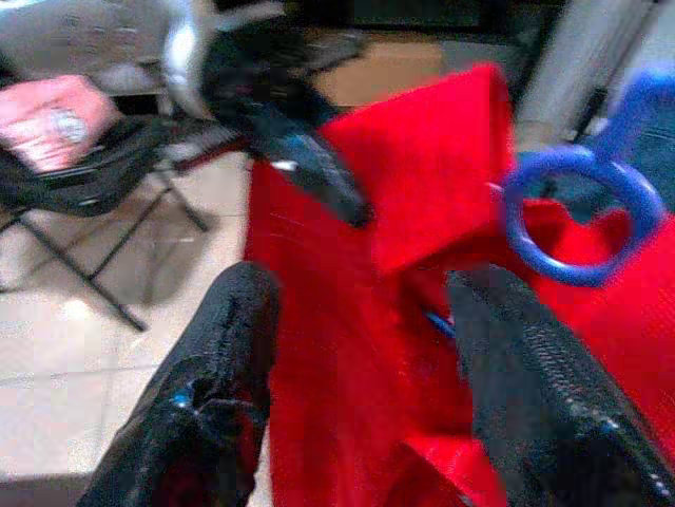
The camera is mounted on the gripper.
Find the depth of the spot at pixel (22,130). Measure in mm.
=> 842 mm
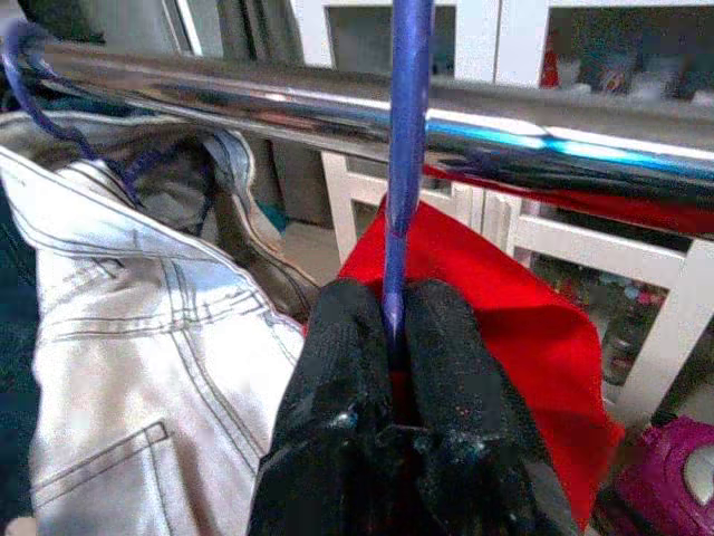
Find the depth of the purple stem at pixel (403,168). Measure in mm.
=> 70 mm
